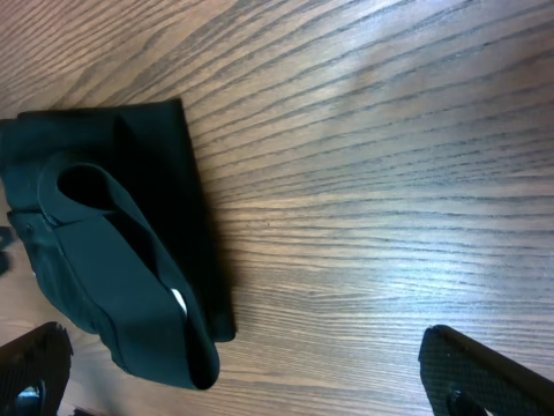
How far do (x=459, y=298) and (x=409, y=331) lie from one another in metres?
0.042

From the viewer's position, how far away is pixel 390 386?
0.906ft

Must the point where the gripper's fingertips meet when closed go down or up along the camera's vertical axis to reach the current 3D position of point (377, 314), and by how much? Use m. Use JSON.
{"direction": "down", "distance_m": 0.035}

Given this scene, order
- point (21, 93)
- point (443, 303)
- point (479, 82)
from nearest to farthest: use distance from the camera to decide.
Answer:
point (479, 82), point (443, 303), point (21, 93)

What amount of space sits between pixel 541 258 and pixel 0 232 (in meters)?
0.434

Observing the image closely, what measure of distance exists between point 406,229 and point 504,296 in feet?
0.198

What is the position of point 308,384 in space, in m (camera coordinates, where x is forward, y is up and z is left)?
(0.316, -0.147, -0.026)

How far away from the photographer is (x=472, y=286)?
0.701ft

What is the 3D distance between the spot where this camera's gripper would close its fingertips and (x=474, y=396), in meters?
0.051

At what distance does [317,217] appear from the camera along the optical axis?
23.6 cm

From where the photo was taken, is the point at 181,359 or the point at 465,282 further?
the point at 181,359

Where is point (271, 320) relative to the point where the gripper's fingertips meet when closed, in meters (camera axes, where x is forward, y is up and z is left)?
(0.205, -0.055, -0.004)

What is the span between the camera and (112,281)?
260 mm

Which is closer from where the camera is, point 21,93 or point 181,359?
point 181,359

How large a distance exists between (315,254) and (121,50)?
18.8cm

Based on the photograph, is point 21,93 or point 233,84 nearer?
point 233,84

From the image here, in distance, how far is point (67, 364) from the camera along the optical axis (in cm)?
9.2

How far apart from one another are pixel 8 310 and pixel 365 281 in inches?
24.18

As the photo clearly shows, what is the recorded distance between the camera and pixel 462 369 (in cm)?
8.2

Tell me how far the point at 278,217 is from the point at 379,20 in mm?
127

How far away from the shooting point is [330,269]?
0.251 m

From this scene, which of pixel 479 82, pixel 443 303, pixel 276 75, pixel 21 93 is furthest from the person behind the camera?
pixel 21 93

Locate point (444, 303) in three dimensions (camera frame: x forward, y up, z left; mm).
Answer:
(226, -55, -97)

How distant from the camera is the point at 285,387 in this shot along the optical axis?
0.332 m

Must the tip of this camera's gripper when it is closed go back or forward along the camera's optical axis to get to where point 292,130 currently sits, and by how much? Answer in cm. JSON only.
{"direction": "forward", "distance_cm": 12.1}

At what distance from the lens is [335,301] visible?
26.1 cm

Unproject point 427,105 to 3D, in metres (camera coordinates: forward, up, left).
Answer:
(0.181, 0.048, -0.070)
